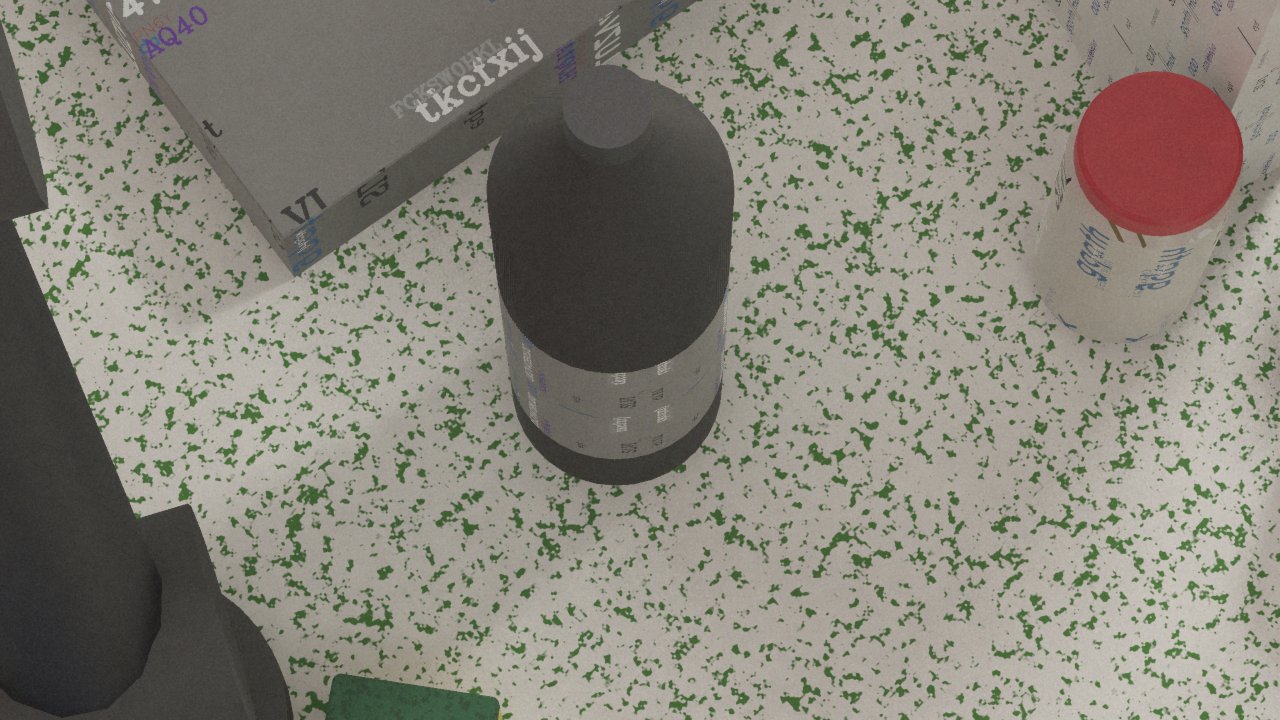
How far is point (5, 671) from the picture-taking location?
1.200 m

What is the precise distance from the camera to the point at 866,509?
142.3 cm

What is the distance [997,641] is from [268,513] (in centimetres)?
30.5

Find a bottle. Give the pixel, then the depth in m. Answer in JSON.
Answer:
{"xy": [613, 273], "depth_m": 1.194}

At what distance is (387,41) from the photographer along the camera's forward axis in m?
1.434

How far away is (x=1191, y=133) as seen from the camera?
4.327ft

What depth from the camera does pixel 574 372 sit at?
1285mm

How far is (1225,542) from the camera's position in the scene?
141.8 cm

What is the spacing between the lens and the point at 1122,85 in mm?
1325

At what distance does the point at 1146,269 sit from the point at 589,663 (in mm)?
277

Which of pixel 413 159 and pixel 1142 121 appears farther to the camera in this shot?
pixel 413 159

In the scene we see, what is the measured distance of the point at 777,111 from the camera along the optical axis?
1.477 meters

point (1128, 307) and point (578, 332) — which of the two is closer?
point (578, 332)

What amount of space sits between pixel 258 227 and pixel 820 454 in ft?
0.841

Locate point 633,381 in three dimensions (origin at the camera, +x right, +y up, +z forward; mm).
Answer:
(-2, -8, 1290)

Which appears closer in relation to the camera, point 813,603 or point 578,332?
point 578,332

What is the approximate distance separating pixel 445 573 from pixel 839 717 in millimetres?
172

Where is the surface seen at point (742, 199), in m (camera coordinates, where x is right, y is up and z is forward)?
(0.044, 0.068, 1.464)
